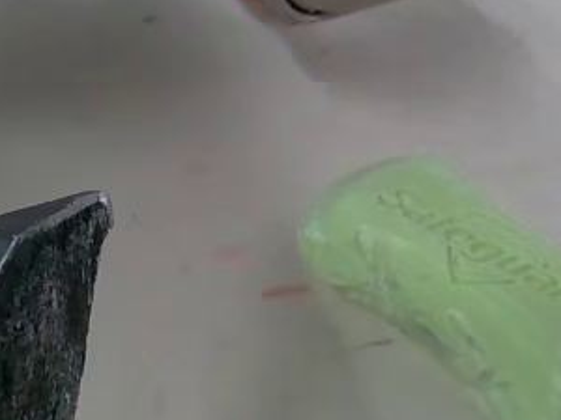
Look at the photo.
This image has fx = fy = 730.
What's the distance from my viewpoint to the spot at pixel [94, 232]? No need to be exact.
100 millimetres

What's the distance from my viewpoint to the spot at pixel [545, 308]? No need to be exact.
149 millimetres

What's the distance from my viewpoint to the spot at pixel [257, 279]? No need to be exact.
186 millimetres

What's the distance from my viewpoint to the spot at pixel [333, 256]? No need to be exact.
170 millimetres

